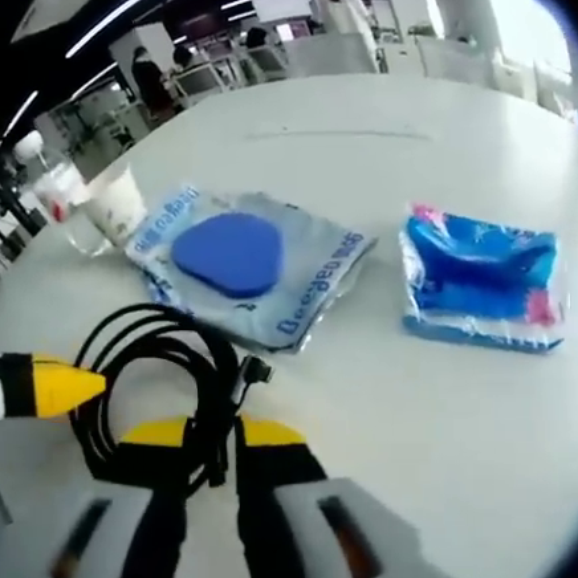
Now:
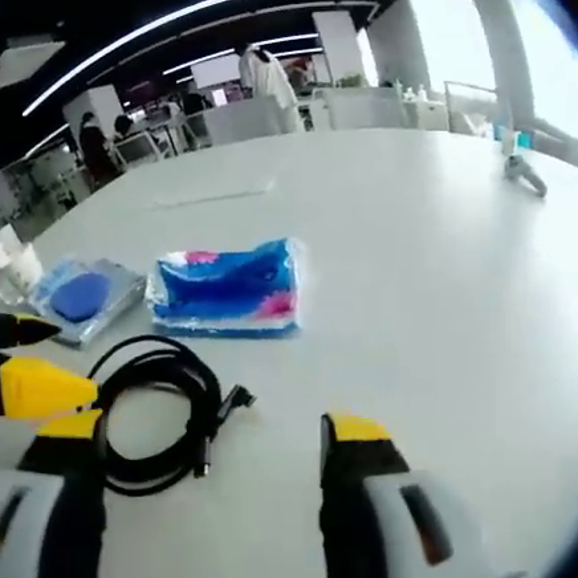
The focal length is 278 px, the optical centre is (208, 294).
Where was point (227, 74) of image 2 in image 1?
[292, 10]
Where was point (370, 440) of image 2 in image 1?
on the gripper
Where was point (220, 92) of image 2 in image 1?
[286, 27]
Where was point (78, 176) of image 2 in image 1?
[133, 111]
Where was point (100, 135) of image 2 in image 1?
[155, 70]
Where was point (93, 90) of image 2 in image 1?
[141, 28]
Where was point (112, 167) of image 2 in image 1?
[170, 101]
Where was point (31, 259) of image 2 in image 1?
[128, 189]
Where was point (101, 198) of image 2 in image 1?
[183, 123]
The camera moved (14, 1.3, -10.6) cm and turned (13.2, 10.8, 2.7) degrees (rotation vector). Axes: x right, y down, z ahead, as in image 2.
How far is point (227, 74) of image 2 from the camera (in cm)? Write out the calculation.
Match in image 1: (292, 10)
Lens distortion: too large to triangulate
Depth ≈ 244.9 cm
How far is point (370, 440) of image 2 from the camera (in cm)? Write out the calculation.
Match in image 1: it moves with the camera, so can't triangulate
Depth ≈ 6.9 cm
